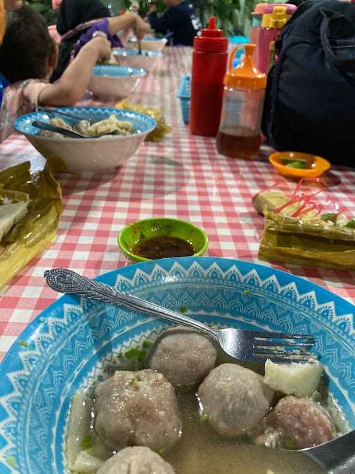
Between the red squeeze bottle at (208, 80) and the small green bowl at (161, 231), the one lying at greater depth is the red squeeze bottle.
